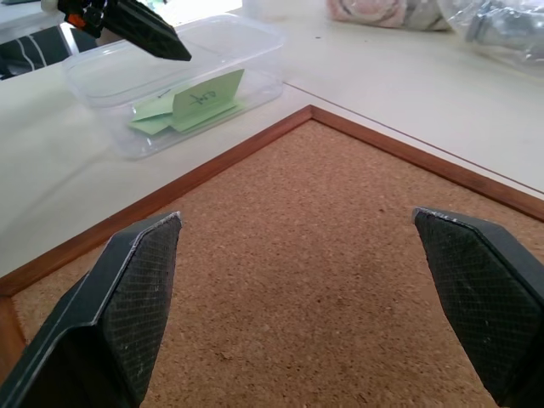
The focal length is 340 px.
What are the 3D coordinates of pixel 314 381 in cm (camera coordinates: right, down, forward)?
(2.1, 8.0, 14.9)

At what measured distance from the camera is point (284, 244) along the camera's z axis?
8.22 inches

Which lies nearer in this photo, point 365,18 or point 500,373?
point 500,373

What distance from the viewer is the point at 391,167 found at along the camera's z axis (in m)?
0.25

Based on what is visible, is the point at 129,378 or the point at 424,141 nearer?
the point at 129,378

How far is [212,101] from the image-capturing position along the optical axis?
323 mm

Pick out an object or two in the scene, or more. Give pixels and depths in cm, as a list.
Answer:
- green note [205, 95]: 30.7 cm

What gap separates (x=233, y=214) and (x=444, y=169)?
15.5cm

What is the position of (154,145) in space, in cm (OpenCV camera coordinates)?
(-10.8, -5.5, 31.6)

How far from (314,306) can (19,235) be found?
0.22 meters

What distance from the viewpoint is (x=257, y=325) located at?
17.1 cm

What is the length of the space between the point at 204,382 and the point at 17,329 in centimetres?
11.4

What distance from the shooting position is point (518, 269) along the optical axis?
0.06m

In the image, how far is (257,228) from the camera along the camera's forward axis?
0.22 meters

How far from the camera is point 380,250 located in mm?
197

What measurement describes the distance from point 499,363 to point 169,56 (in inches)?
12.60

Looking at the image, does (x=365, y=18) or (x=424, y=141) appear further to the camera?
(x=365, y=18)

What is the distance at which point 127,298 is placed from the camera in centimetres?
6.4
